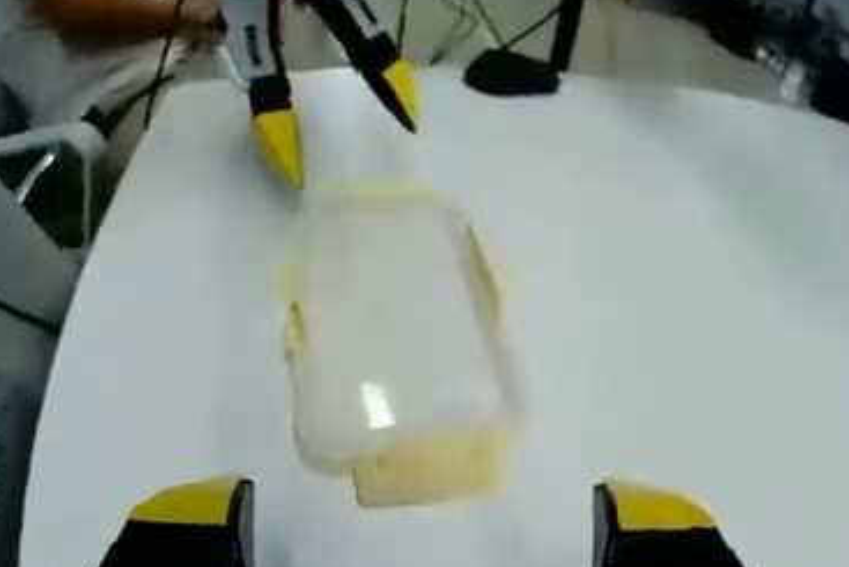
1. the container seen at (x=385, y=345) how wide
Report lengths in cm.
11.3cm
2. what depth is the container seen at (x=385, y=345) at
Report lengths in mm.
242mm
